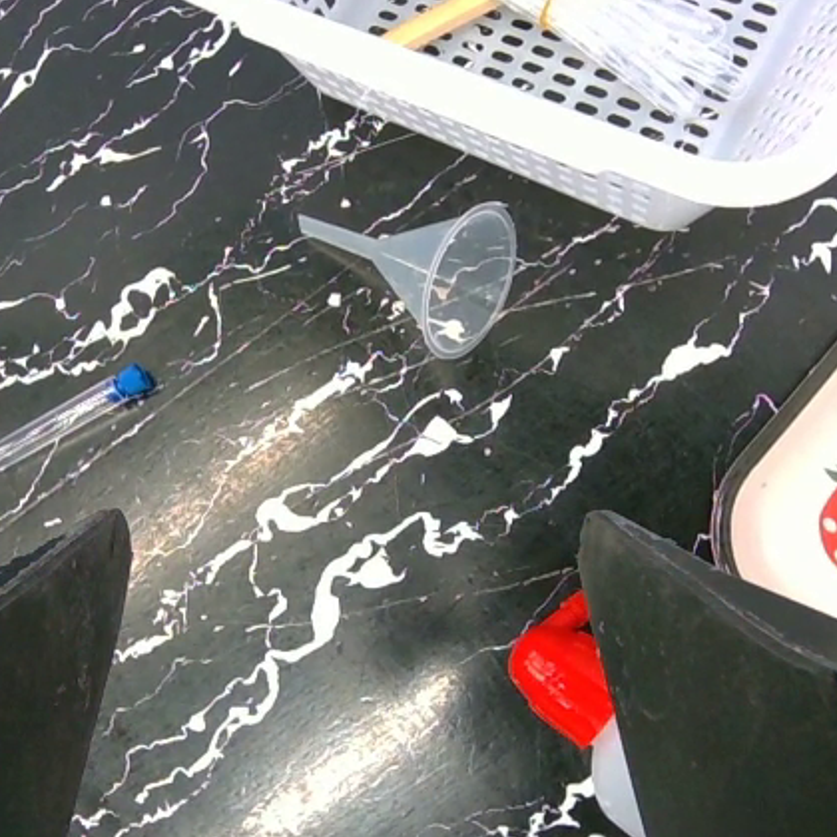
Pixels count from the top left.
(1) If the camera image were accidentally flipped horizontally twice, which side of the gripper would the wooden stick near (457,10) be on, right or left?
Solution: right
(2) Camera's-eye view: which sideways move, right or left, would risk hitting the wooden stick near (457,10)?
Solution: right
